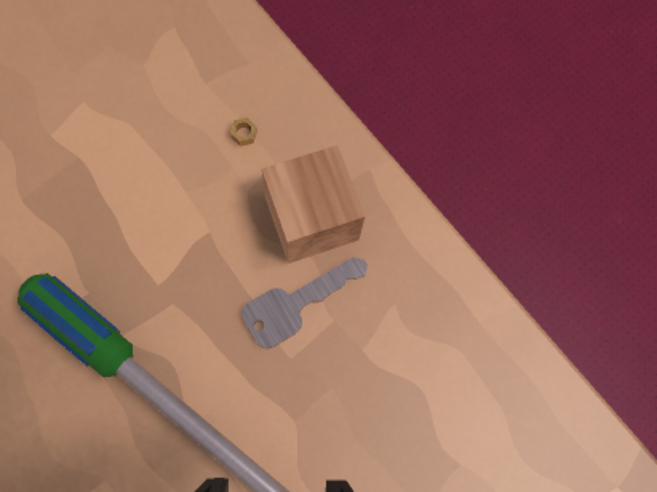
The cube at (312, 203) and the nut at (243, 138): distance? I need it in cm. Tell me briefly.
About 5.1 cm, straight-line.
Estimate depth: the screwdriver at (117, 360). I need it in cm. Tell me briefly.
About 26.4 cm from the camera.
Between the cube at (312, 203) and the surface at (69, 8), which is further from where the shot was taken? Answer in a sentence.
The surface at (69, 8) is farther.
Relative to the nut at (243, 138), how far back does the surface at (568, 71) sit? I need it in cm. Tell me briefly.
Close to 71.0 cm.
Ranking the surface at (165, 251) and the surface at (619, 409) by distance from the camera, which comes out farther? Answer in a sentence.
The farther one is the surface at (619, 409).
